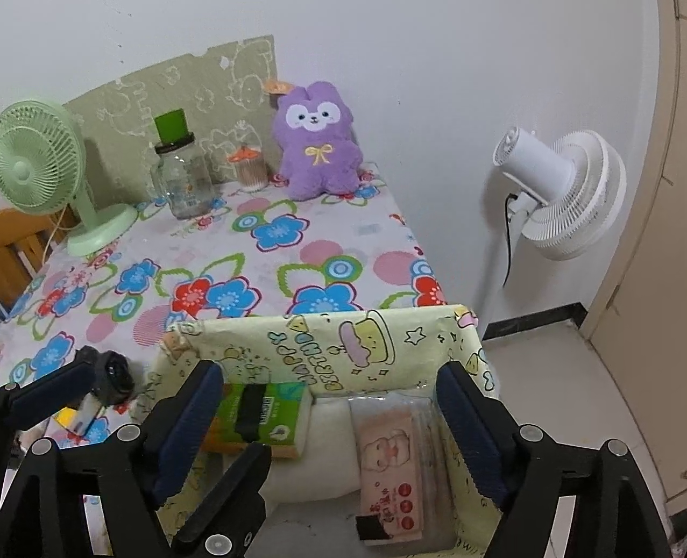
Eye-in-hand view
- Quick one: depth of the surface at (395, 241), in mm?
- 422 mm
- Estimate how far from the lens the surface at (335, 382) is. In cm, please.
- 22.6 cm
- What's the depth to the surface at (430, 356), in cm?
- 21.4 cm
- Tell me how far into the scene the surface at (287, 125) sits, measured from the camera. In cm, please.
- 50.6 cm
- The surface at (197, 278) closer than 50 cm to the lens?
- Yes
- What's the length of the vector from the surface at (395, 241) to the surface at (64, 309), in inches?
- 19.7 in
